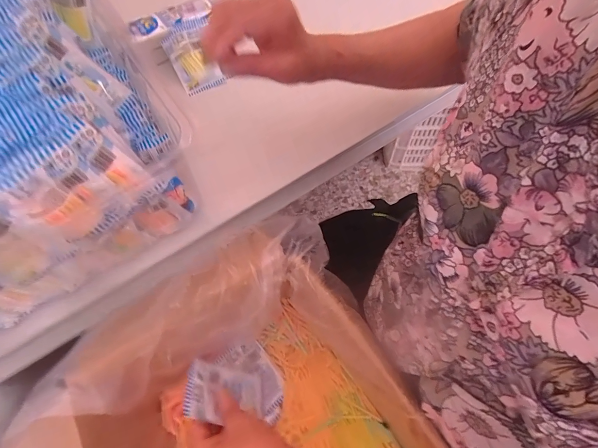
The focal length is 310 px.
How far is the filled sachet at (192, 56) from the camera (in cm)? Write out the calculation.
Endpoints: (179, 18), (202, 92)
True span ~ 12.5 cm
Span in pixels = sqrt((202 - 179)**2 + (92 - 18)**2) = 77 px
Depth = focal length * true span / span in pixels = 310 * 12.5 / 77 = 50.3 cm
